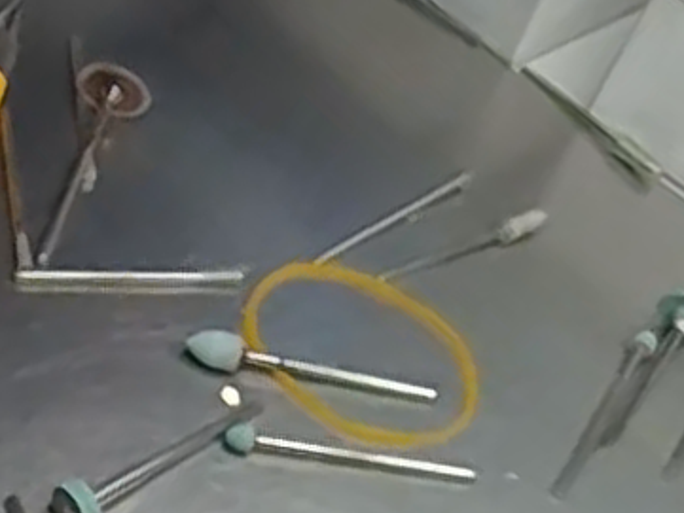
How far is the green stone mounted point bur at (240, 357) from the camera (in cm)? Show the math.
Edges: (183, 352), (436, 389)
True size ≈ 4.7 cm
Apparent size = sqrt((436 - 183)^2 + (389 - 352)^2) = 256 px
Focal length ≈ 1300 px
Distance = focal length * true size / apparent size = 1300 * 4.7 / 256 = 23.9 cm
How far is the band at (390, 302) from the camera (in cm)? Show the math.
Edges: (248, 291), (471, 422)
True size ≈ 4.9 cm
Apparent size = sqrt((471 - 248)^2 + (422 - 291)^2) = 259 px
Distance = focal length * true size / apparent size = 1300 * 4.9 / 259 = 24.6 cm
